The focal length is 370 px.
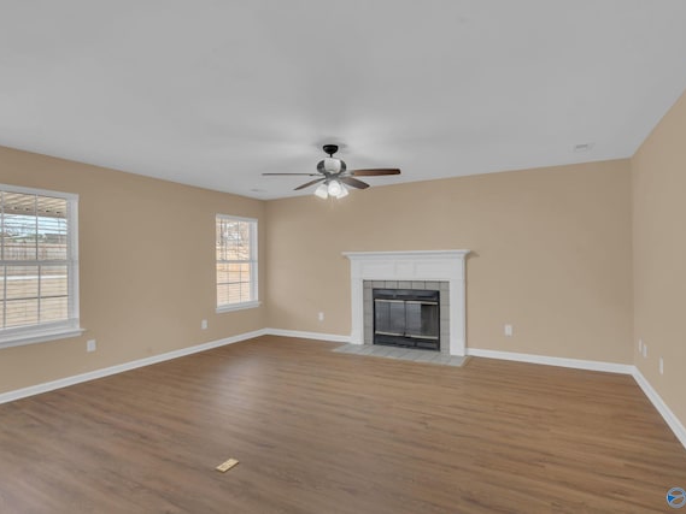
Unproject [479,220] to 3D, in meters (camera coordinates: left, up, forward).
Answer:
(-1.84, 0.49, 4.89)

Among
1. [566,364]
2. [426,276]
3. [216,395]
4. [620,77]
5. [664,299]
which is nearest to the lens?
[620,77]

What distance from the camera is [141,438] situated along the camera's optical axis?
9.23 ft

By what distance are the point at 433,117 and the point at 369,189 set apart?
110 inches

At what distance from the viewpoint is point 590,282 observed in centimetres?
423

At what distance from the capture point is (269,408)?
3.33 metres

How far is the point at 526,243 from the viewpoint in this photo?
15.1ft

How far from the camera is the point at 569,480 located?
2.16 m

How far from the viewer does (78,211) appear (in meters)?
4.20

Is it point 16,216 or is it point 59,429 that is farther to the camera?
point 16,216

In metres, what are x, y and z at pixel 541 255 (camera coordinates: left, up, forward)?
(-2.48, 0.02, 4.50)

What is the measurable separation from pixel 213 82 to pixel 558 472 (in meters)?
3.30

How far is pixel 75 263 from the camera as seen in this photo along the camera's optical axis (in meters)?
4.18

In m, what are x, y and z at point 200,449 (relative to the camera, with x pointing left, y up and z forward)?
(1.01, -1.37, 2.64)

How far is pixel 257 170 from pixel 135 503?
3503mm

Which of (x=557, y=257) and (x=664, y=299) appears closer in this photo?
(x=664, y=299)

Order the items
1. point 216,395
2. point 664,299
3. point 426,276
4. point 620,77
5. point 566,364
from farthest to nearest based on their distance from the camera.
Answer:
point 426,276, point 566,364, point 216,395, point 664,299, point 620,77

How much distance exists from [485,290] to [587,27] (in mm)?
3524

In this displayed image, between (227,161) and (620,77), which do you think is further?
(227,161)

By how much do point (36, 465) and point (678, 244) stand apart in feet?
15.5

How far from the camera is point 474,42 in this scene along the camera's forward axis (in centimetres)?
192

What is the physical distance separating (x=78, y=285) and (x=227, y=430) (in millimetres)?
2616

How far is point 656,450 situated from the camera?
8.04 ft
